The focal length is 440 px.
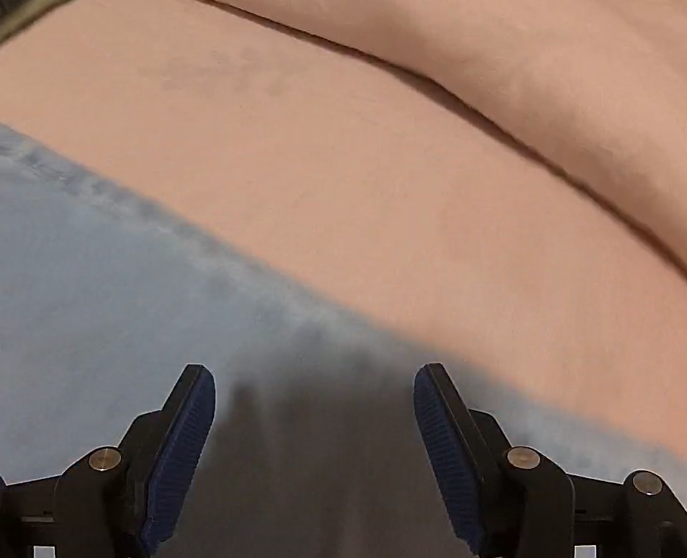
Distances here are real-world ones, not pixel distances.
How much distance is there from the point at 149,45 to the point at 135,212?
153 mm

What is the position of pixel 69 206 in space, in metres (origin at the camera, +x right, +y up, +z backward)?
(-0.133, 0.034, -0.186)

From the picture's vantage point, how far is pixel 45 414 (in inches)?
5.50

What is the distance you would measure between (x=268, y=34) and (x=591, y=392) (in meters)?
0.288

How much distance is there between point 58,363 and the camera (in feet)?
0.494

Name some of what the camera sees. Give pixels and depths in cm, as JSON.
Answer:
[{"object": "rolled pink duvet", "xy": [466, 3], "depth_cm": 19.8}, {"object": "pale green cloth", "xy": [34, 14], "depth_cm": 27.0}]

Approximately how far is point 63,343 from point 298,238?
11.1cm

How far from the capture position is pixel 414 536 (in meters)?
0.139

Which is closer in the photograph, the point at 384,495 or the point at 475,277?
the point at 384,495

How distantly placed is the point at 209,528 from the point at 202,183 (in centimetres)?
15.1

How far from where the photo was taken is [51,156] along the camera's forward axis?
186mm

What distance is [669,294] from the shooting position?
20.3 centimetres

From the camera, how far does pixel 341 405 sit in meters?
0.160

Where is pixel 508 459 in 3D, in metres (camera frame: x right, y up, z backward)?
(0.032, -0.035, -0.078)

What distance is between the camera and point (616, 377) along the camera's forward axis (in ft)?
0.581

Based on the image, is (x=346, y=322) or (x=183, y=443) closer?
(x=183, y=443)

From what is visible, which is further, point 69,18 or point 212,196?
point 69,18

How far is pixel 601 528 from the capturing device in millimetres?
66
